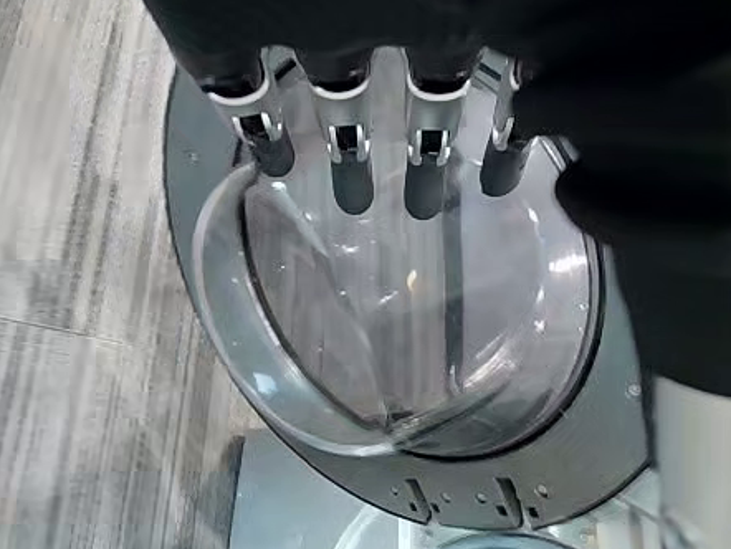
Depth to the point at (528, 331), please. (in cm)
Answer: 32.9 centimetres
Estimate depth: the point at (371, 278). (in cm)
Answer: 38.0 centimetres
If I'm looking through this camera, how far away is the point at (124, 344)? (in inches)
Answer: 25.0 inches
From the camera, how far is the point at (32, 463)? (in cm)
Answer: 53.8 centimetres
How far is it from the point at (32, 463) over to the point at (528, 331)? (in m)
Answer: 0.516 metres
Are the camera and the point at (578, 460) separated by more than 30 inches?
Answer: no
